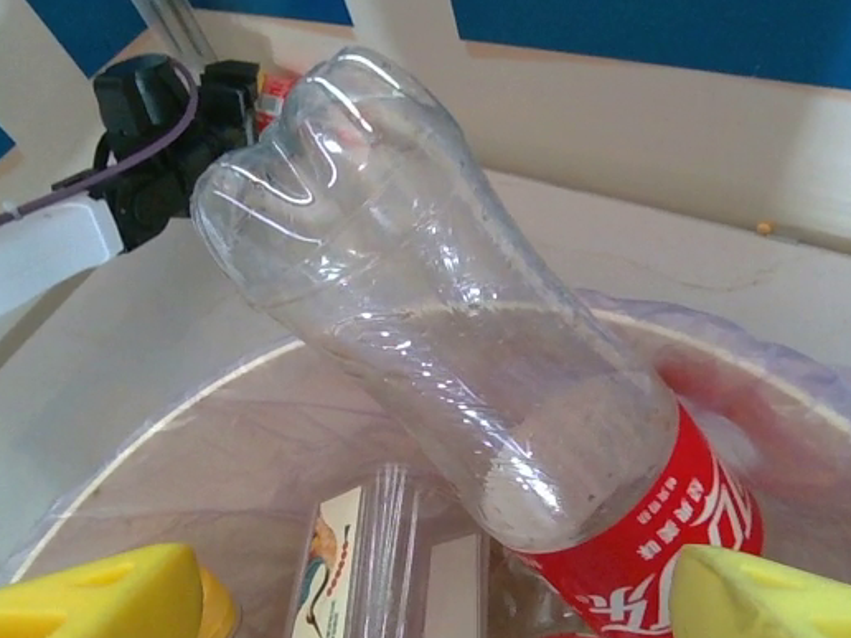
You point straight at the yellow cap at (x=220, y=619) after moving 6.9 centimeters left and 10.0 centimeters down.
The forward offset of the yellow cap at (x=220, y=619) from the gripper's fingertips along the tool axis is 7.7 centimeters.
